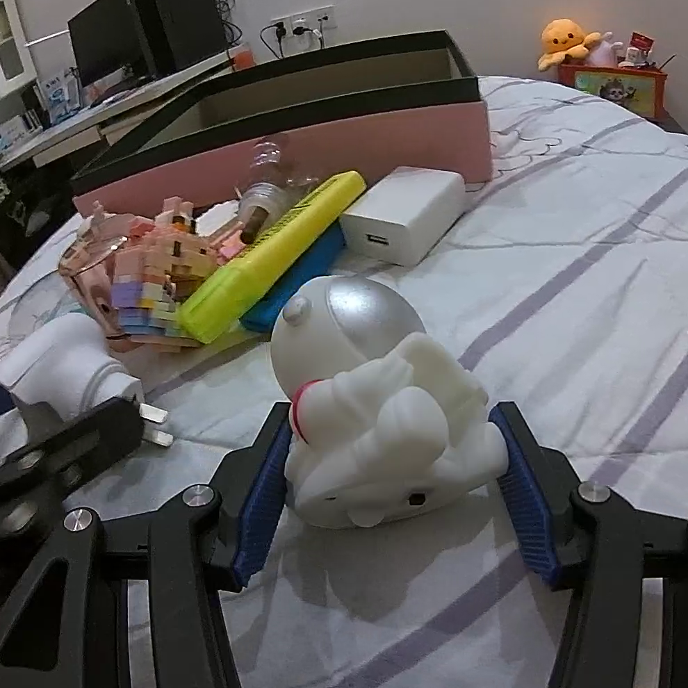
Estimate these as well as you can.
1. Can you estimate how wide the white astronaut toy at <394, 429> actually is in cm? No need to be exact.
That'd be about 4 centimeters.
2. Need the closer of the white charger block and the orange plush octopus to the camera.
Going with the white charger block.
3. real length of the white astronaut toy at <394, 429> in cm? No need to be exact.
About 6 centimeters, I think.
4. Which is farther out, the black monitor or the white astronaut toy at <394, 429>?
The black monitor is further away.
